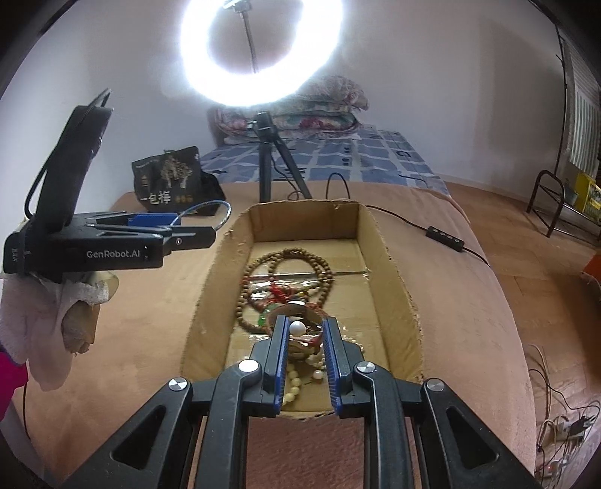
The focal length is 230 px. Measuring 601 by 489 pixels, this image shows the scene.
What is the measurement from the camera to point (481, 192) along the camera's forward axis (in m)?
1.258

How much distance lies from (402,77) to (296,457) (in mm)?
1692

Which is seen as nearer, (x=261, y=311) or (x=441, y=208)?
(x=261, y=311)

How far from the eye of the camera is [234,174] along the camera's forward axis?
0.647 metres

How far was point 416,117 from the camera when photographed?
115.9 centimetres

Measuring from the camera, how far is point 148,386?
17.8 cm

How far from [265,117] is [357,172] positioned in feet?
1.227

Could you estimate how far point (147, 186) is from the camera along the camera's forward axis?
43.4 centimetres

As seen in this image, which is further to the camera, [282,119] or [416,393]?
[282,119]

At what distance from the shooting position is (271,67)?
231mm

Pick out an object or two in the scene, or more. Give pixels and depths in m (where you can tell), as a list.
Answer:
- bangle (225, 210)
- box (390, 263): 0.213 m
- switch (443, 239): 0.323 m

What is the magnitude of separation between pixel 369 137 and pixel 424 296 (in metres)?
1.073

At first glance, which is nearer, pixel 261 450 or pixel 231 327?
pixel 261 450

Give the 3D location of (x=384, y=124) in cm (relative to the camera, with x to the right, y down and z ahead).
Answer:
(54.0, -89.5, 125.1)

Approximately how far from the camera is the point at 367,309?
240mm

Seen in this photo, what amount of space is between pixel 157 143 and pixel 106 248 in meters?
0.895

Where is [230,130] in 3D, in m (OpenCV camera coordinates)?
(-0.361, -0.662, 0.996)

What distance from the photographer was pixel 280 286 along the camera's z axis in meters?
0.260
